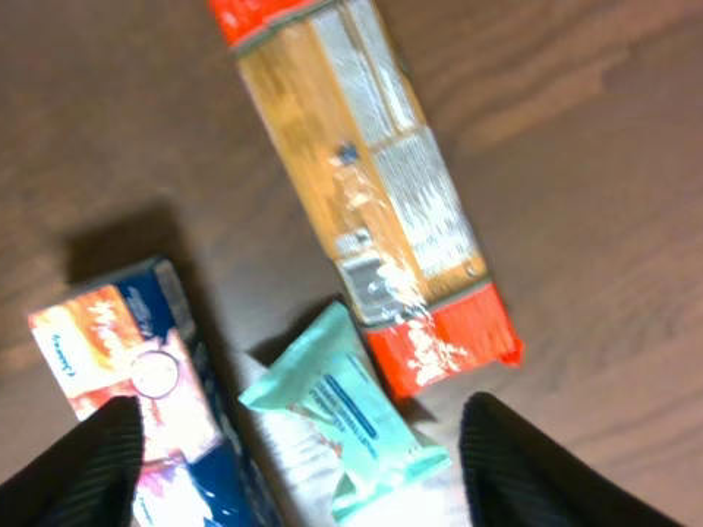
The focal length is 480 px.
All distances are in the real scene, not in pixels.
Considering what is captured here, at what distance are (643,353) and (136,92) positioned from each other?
0.38m

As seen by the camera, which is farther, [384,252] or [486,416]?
[384,252]

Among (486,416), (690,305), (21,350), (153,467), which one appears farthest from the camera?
(690,305)

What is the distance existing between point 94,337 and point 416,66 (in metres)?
0.24

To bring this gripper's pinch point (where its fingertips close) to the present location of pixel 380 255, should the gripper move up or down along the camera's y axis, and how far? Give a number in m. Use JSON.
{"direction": "up", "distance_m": 0.039}

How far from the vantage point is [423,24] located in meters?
0.29

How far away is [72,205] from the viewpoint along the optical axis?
0.924 feet

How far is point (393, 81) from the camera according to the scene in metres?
0.26

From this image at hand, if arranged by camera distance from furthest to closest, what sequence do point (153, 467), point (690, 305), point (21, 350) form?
point (690, 305) > point (21, 350) > point (153, 467)

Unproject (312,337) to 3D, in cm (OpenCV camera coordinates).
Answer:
(-2.5, 4.7, 30.2)

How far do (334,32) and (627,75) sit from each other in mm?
188

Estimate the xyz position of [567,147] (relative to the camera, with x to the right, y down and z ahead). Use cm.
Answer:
(13.6, -7.4, 31.4)

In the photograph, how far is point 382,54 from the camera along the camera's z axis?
0.26 meters

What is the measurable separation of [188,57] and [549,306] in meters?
0.28

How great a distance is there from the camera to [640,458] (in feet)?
1.22

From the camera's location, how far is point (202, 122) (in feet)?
0.92

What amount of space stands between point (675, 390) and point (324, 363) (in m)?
0.26

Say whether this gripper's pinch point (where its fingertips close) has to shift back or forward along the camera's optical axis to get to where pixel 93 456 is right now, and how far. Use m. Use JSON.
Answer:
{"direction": "back", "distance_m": 0.027}

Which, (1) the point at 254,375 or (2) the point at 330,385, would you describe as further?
(1) the point at 254,375

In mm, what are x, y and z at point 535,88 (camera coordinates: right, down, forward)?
(112, -108, 303)

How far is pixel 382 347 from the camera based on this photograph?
11.93 inches

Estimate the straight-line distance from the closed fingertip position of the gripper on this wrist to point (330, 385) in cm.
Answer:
19.9

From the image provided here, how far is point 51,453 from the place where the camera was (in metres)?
0.07

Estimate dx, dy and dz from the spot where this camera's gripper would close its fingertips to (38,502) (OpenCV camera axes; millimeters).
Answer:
(-29, -5, -40)

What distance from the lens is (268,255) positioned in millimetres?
304

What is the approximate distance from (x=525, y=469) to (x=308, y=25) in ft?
0.78

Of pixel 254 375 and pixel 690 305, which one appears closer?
pixel 254 375
